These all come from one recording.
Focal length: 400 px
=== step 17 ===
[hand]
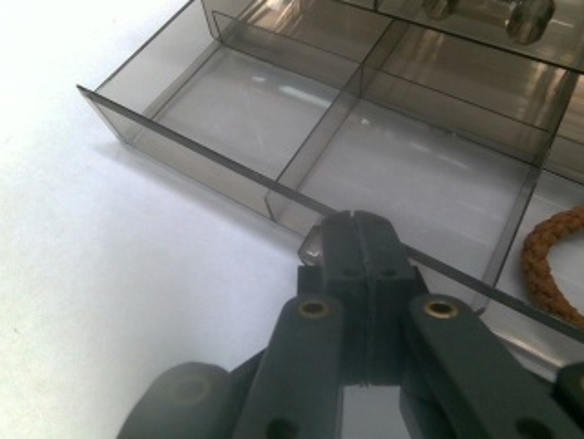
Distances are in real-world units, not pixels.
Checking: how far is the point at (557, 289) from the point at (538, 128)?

About 6.0 cm, straight-line.

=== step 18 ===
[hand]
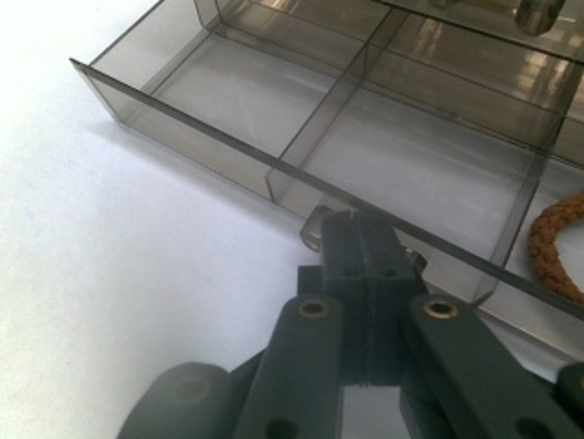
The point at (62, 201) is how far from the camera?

It's roughly 14.7 cm from the lens.

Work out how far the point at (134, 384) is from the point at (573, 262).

It's about 13.7 cm.

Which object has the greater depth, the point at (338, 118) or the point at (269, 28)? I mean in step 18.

The point at (269, 28) is further away.

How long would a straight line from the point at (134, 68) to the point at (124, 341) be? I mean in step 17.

Best guess: 12.5 cm.

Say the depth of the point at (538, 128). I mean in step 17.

Depth: 13.7 cm.

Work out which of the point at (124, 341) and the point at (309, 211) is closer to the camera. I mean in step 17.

The nearer one is the point at (309, 211).

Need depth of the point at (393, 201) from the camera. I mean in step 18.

It's 13.4 cm away.

